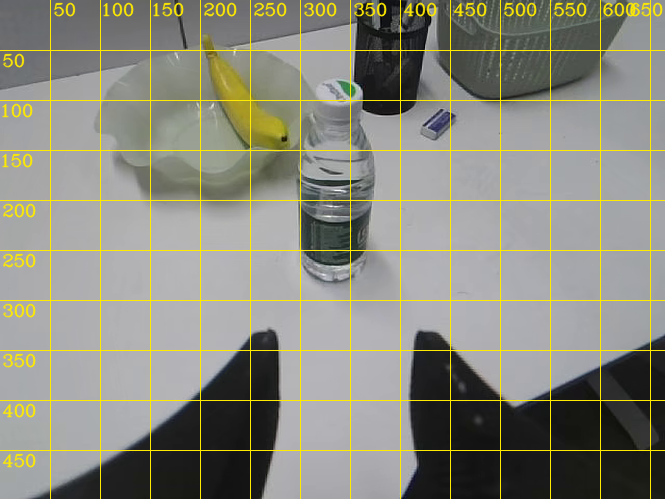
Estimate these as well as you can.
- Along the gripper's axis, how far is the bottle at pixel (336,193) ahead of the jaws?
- In the pointing direction, the distance still to close between the jaws and the bottle at pixel (336,193) is 24.3 cm.
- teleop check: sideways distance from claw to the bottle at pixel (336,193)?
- With respect to the gripper tips, the lateral displacement of the bottle at pixel (336,193) is 0.2 cm to the left.
